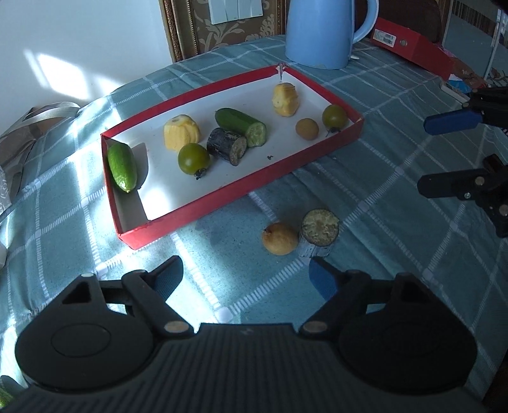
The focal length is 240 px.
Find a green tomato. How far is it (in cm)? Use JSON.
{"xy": [193, 157], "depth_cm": 24.3}
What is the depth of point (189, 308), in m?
0.184
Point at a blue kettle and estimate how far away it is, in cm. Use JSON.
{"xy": [321, 35], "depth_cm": 37.0}
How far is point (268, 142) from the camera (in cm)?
29.0
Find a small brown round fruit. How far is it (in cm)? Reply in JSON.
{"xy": [279, 238], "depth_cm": 19.6}
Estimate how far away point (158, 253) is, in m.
0.213
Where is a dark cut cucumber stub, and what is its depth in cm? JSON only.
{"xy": [228, 145], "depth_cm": 24.6}
